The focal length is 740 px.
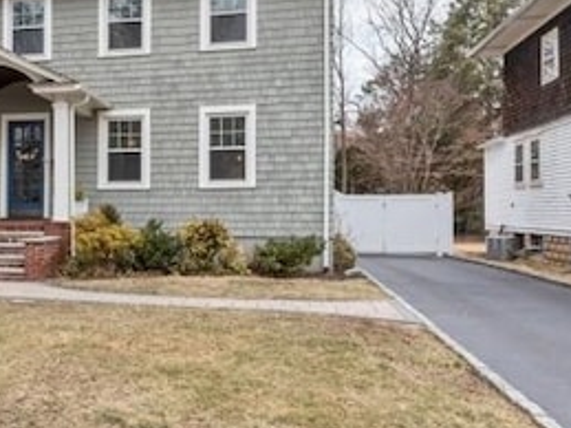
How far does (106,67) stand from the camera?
46.7ft

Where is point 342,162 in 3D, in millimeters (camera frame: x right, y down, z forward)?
(2162, -2158, 31199)

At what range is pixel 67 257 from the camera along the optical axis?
1262 cm

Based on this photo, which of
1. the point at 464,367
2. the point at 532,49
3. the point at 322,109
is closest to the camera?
the point at 464,367

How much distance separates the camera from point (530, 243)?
20.4 metres

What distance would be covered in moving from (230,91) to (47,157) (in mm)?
3913

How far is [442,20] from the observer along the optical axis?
34546mm

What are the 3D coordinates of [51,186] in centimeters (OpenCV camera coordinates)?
(-466, -54, 1426)

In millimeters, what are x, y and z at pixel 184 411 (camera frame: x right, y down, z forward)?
(-701, 1329, 5068)

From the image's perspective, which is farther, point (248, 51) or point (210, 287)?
point (248, 51)

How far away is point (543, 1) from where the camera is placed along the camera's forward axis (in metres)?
17.8

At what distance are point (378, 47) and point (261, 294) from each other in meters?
24.9

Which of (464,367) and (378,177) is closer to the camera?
(464,367)

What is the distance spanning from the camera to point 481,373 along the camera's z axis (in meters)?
6.93

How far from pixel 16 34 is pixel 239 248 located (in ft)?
21.0

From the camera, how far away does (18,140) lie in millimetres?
14415

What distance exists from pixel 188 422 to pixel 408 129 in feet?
89.9

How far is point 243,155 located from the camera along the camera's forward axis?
14052mm

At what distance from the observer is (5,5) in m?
14.4

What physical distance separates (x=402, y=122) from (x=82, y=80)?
63.0 ft

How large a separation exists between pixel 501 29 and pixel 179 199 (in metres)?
10.8

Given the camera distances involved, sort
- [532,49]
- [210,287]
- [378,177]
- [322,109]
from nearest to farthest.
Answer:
1. [210,287]
2. [322,109]
3. [532,49]
4. [378,177]

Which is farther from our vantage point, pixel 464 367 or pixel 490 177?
pixel 490 177
